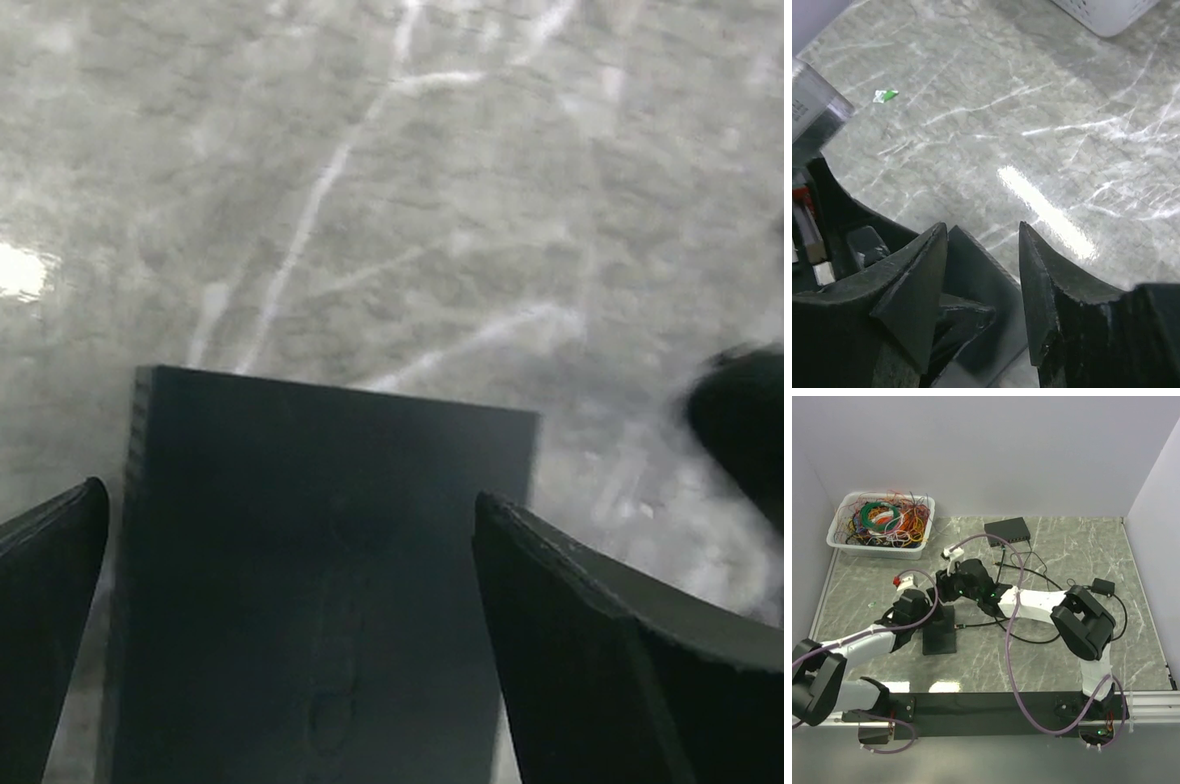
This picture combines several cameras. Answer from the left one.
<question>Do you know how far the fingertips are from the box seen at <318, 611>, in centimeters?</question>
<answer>3</answer>
